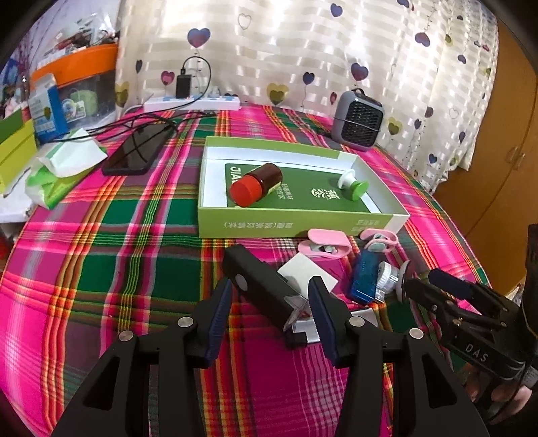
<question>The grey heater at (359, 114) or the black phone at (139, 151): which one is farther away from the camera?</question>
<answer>Between the grey heater at (359, 114) and the black phone at (139, 151), the greater distance from the camera belongs to the grey heater.</answer>
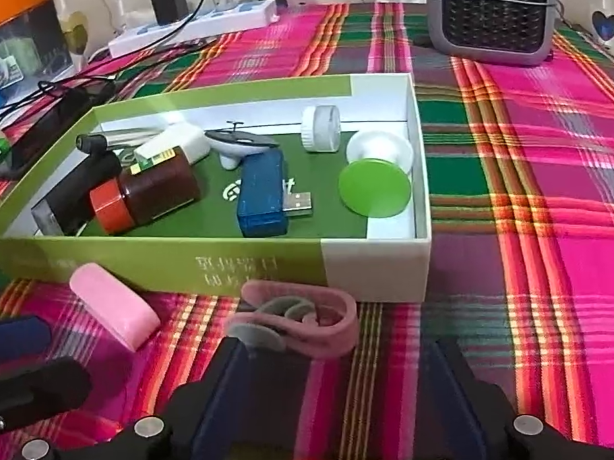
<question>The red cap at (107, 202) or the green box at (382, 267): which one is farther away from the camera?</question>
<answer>Between the red cap at (107, 202) and the green box at (382, 267), the greater distance from the camera belongs to the red cap.</answer>
